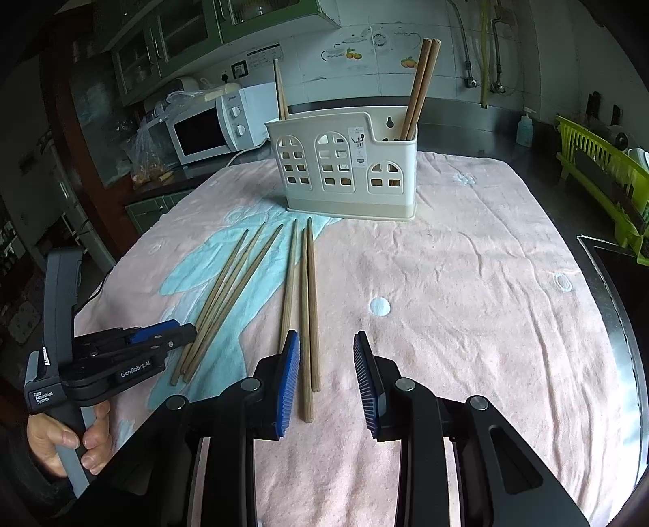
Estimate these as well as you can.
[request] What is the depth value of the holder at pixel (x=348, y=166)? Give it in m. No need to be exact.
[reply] 0.28 m
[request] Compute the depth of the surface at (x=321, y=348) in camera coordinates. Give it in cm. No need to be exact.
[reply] 20 cm
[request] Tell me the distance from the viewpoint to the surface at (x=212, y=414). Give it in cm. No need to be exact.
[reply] 7 cm
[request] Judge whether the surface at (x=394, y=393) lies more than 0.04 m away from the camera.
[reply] Yes
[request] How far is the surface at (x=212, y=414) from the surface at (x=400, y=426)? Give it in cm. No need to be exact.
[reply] 6 cm
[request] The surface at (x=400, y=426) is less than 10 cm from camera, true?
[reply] Yes
